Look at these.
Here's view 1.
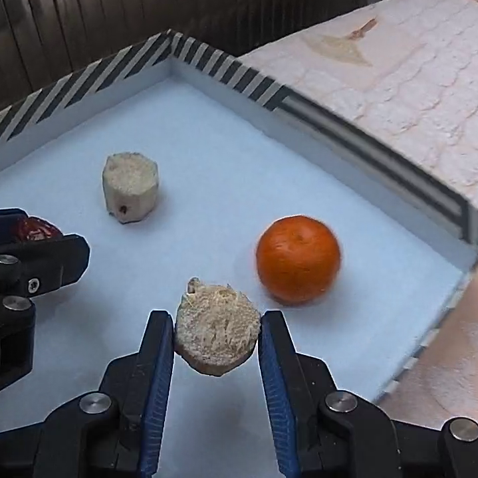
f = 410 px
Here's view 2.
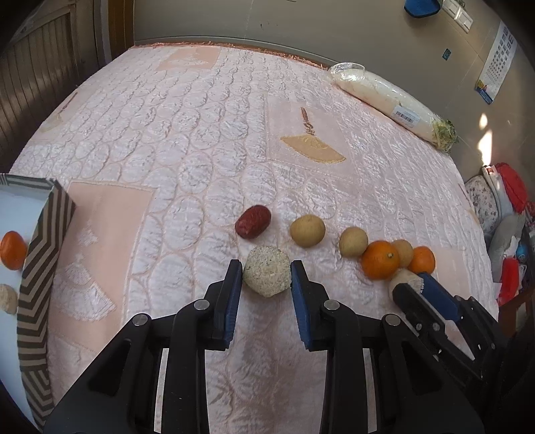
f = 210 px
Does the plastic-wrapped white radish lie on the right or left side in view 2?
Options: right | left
right
